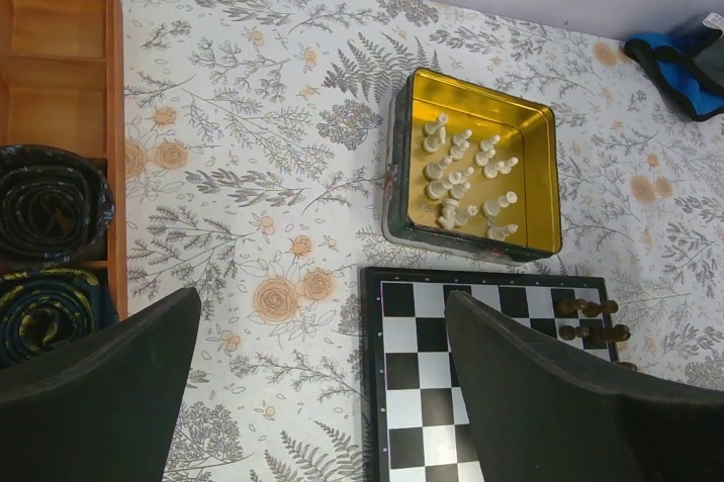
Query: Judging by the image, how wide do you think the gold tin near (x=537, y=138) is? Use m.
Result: I'd estimate 0.183 meters.
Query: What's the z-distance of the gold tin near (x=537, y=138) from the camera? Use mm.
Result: About 480 millimeters from the camera.
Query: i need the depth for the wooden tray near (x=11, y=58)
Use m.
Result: About 0.328 meters.
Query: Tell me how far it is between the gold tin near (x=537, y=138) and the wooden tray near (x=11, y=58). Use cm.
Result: Somewhere around 49.8 centimeters.
